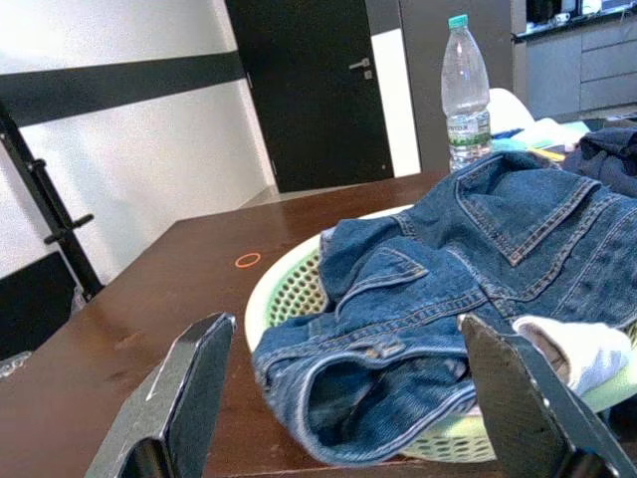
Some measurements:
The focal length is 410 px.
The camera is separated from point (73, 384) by 48.6 cm.
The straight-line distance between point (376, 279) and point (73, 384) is 41.0 cm.
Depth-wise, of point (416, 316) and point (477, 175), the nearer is point (416, 316).
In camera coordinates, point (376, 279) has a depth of 31.2 cm.
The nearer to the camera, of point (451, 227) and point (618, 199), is point (618, 199).
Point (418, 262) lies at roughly 33.8 cm from the camera.
